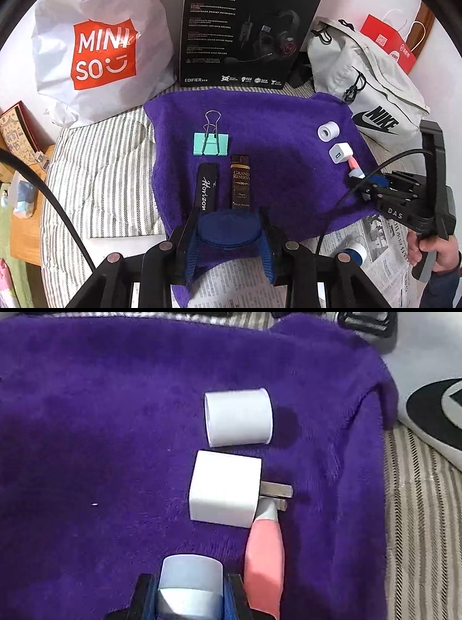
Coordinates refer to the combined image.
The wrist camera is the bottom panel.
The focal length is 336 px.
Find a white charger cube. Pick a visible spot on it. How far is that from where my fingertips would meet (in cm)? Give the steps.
Where the fingertips would meet: at (192, 590), depth ~ 12.9 cm
White charger cube: at (227, 487), depth ~ 13.7 cm
Forward = object depth - fingertip depth = 13.7 - 12.9 = 0.8 cm
Right of the fingertips ~ 1.4 cm
Down from the fingertips ~ -4.1 cm
Distance = sqrt(forward**2 + right**2 + down**2) = sqrt(0.8**2 + 1.4**2 + (-4.1)**2) = 4.4 cm
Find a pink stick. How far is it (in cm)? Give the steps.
Position in the image: (265, 558)
Opposite edges: (244, 559), (284, 560)
Size in the image = sqrt((284 - 244)**2 + (560 - 559)**2) = 40 px
Physical size ~ 1.7 cm
Depth = focal length * physical size / size in the image = 336 * 1.7 / 40 = 14.3 cm
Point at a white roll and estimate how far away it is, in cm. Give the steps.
Position in the image: (238, 416)
Opposite edges: (205, 420), (272, 415)
Size in the image = sqrt((272 - 205)**2 + (420 - 415)**2) = 67 px
Physical size ~ 3.3 cm
Depth = focal length * physical size / size in the image = 336 * 3.3 / 67 = 16.5 cm
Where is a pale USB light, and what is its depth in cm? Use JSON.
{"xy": [187, 586], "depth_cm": 10.8}
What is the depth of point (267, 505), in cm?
14.3
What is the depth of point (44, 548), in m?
0.16
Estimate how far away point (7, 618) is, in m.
0.14
